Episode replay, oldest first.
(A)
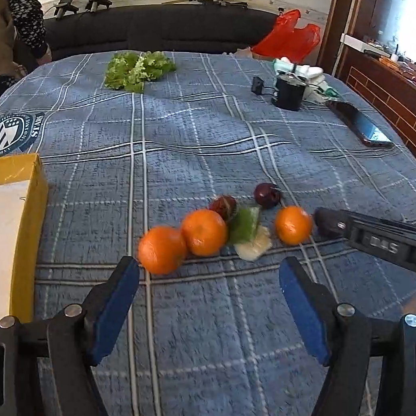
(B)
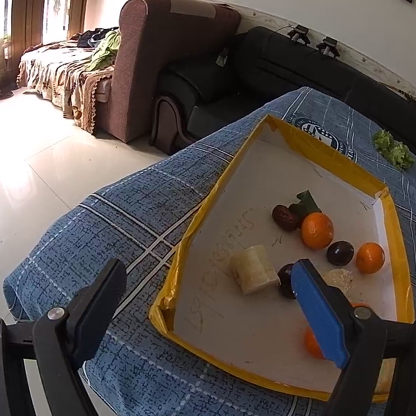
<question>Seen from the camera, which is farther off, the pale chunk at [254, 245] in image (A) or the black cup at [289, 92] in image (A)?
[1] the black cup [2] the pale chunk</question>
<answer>1</answer>
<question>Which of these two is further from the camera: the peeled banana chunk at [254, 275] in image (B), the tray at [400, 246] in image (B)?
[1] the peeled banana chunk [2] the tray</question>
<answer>2</answer>
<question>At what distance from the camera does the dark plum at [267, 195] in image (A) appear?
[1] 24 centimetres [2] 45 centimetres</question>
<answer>1</answer>
